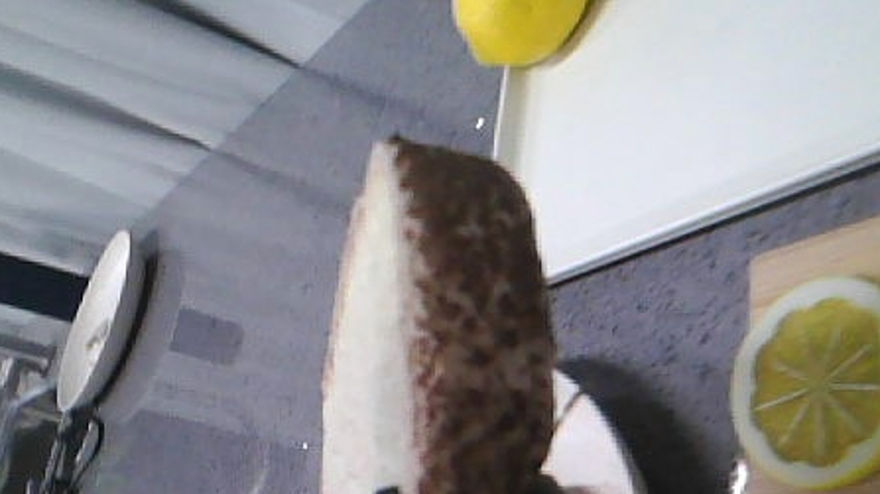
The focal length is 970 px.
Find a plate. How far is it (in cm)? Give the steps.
Position in the image: (101, 327)
Opposite edges: (69, 411), (133, 246)
Size in pixels = sqrt((133 - 69)**2 + (411 - 246)**2) = 177 px
Actual size ~ 19.1 cm
Depth = focal length * actual size / size in pixels = 970 * 19.1 / 177 = 104.7 cm
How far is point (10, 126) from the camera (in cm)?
102.3
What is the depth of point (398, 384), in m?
0.11
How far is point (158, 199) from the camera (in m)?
1.12
